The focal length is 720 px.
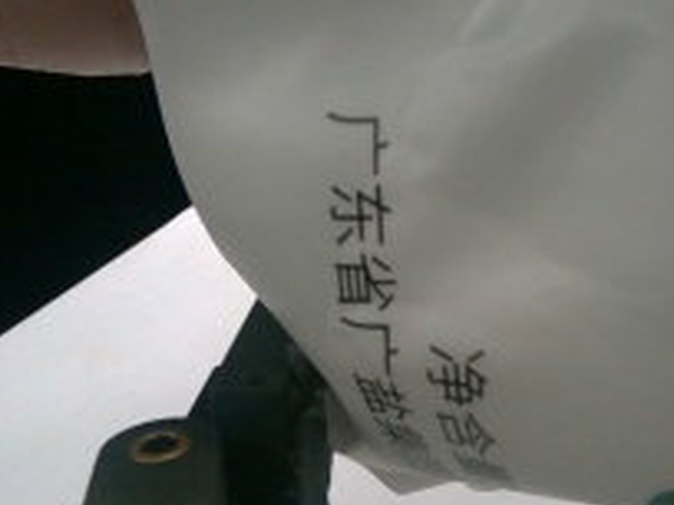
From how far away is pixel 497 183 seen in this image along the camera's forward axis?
59 mm

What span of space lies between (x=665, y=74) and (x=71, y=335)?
43.2 centimetres

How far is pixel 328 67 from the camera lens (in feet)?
0.208

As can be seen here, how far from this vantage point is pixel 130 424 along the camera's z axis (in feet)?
1.131

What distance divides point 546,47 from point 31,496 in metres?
0.320

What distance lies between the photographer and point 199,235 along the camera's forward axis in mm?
533

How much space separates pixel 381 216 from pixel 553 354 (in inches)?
0.75

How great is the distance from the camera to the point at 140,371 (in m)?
0.385

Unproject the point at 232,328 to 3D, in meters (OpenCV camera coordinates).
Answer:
(-0.056, 0.042, 0.403)

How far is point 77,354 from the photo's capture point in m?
0.415

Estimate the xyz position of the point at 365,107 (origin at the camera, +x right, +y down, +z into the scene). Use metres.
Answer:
(0.003, -0.012, 0.062)

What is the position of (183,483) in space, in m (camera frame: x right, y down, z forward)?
(-0.014, 0.022, 0.068)

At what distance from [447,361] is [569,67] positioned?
0.028 m

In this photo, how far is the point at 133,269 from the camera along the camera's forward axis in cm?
50.7

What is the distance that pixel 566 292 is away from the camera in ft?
0.191

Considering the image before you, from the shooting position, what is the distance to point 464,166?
6.0 cm
